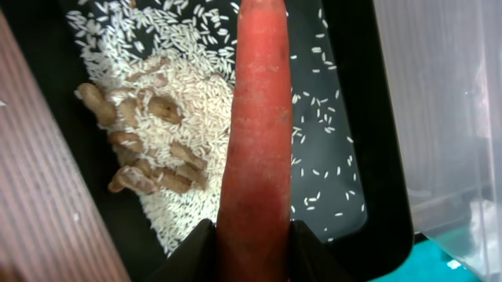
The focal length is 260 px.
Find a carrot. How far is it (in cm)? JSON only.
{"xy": [253, 215], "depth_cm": 8.1}
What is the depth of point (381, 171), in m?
0.18
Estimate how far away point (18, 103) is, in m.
0.17
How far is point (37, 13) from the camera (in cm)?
14.5
